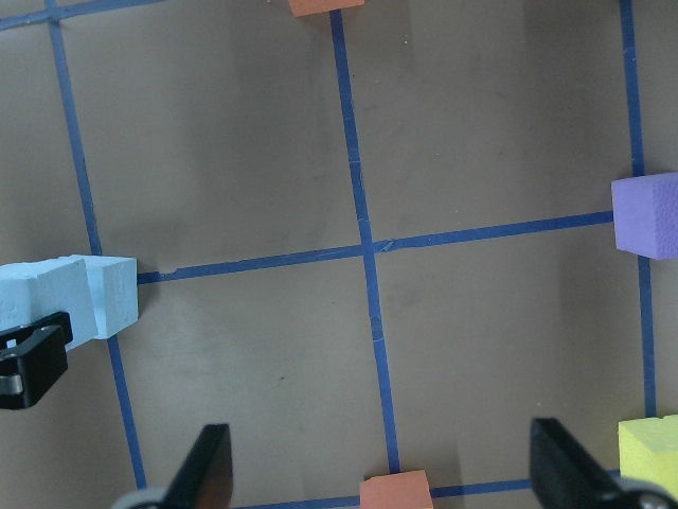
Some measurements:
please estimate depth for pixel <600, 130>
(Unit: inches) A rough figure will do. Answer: 16 inches
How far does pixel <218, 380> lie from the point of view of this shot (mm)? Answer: 458 millimeters
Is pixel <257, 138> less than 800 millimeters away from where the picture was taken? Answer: yep
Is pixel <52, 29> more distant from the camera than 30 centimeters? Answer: yep
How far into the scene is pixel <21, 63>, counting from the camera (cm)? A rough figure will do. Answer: 43 centimeters
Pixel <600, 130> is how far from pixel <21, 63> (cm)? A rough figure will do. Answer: 50 centimeters
